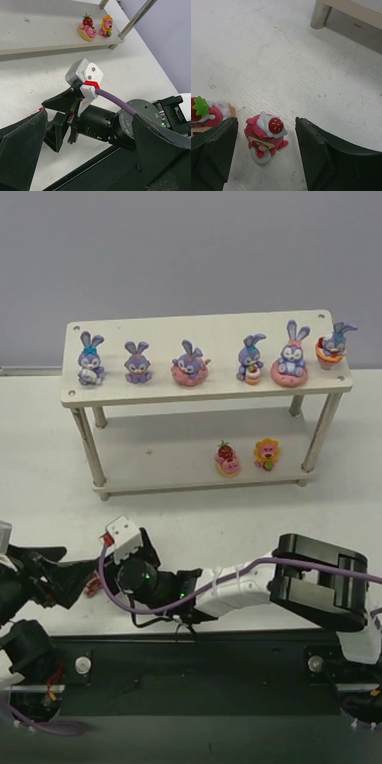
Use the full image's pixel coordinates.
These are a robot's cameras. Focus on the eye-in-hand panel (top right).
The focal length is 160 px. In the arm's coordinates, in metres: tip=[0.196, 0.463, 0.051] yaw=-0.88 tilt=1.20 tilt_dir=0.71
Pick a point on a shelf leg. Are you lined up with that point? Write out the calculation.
Shelf leg: at (320, 14)
Going straight down, the gripper lands at: (264, 114)
Gap right in the picture ≈ 0.074 m
Gap up in the picture ≈ 0.143 m
Picture right, in the arm's axes = (cos(yaw), sin(yaw)) = (cos(-0.88), sin(-0.88)) = (0.637, -0.771)
Picture up, in the arm's axes = (-sin(yaw), cos(yaw)) = (0.771, 0.637)
Move = gap right × picture right + gap up × picture up = 0.074 × (0.637, -0.771) + 0.143 × (0.771, 0.637) = (0.157, 0.034) m
New position = tip + move = (0.196, 0.463) + (0.157, 0.034) = (0.353, 0.497) m
Distance to move = √(0.157² + 0.034²) = 0.161 m
Lined up (within 0.02 m)? 0.161 ≥ 0.02, so no
